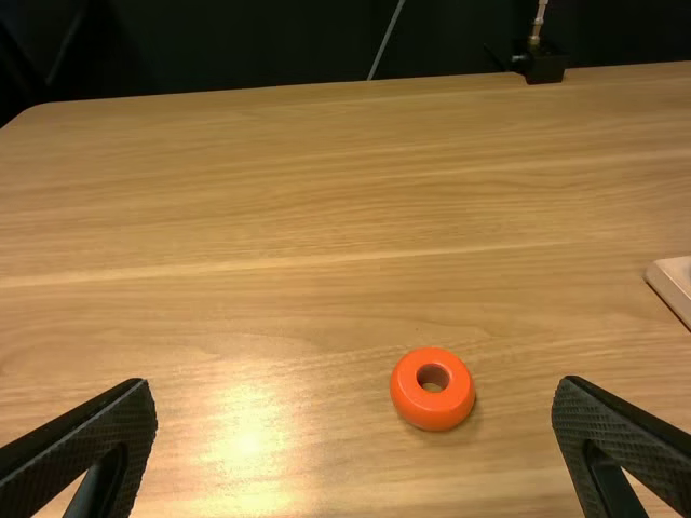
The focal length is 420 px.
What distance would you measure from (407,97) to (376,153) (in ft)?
0.474

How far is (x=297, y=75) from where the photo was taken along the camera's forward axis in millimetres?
635

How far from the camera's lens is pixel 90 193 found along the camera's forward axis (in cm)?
39.5

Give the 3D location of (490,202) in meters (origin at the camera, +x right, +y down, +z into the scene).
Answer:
(0.119, -0.046, 0.357)

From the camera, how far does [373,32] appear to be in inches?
24.07

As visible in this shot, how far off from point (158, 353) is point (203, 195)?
0.562ft

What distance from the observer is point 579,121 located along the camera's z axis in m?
0.459

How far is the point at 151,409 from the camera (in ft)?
0.267

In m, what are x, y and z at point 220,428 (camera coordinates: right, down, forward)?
(-0.067, 0.090, 0.220)

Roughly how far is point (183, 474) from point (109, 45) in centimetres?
61.3

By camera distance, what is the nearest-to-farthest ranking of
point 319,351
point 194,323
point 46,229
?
1. point 319,351
2. point 194,323
3. point 46,229

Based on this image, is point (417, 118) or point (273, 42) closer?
point (417, 118)

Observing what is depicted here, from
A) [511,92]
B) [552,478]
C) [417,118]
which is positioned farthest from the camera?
[511,92]

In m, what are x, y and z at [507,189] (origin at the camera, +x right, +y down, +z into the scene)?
(0.139, -0.059, 0.369)

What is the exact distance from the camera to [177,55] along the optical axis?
0.604 meters

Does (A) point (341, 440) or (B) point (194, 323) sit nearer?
(A) point (341, 440)

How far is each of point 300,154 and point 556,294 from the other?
27.3cm

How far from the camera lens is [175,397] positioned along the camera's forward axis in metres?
0.235

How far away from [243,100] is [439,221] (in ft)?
1.110

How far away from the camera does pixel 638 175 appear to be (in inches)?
14.83

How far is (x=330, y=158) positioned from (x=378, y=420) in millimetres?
277

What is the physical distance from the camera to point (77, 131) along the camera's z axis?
1.639 ft

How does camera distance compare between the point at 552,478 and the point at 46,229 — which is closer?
the point at 552,478
